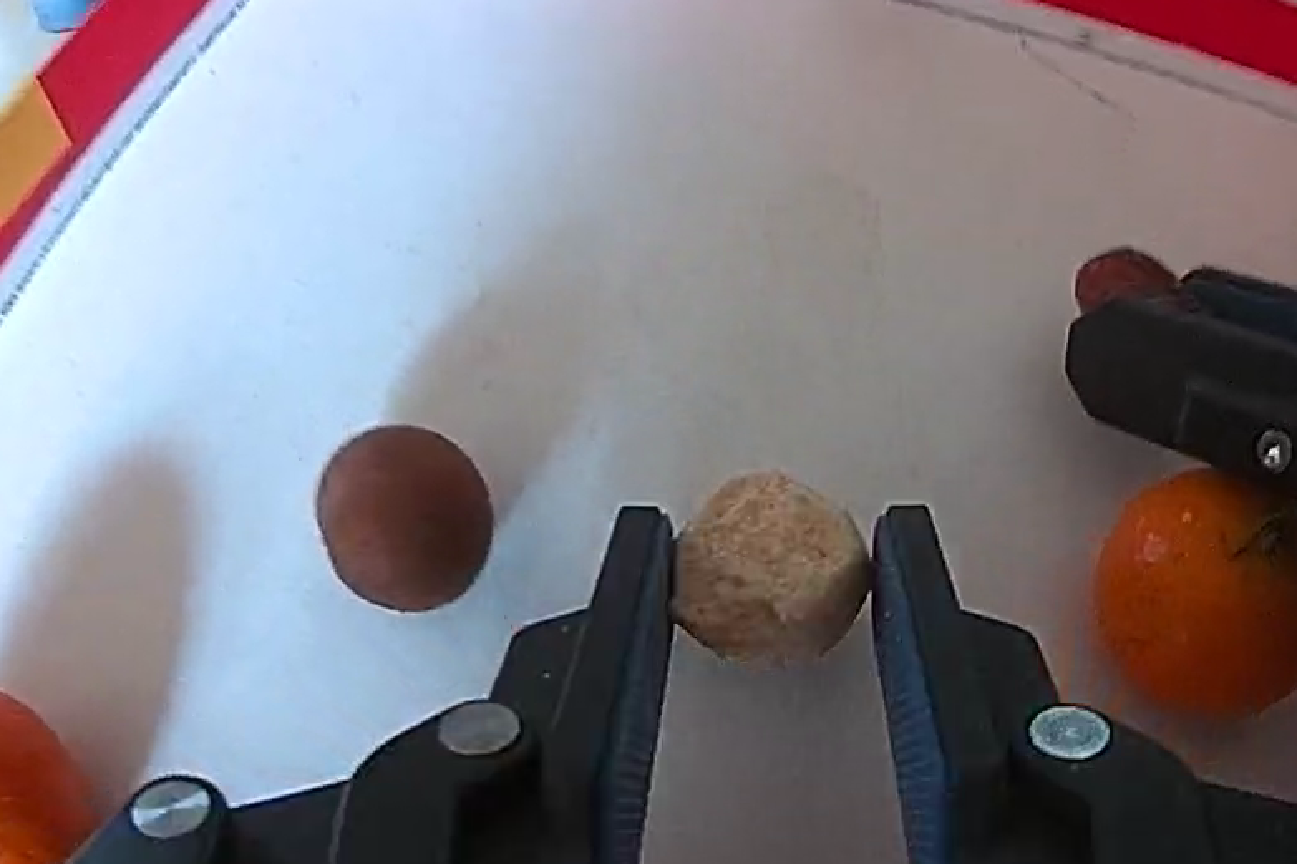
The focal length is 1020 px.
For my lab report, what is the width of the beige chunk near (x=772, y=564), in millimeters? 23
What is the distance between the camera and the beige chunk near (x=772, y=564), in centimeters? 11.6
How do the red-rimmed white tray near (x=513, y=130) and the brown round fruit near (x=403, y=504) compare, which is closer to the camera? brown round fruit
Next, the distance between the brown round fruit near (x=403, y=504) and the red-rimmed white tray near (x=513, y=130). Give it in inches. 3.6
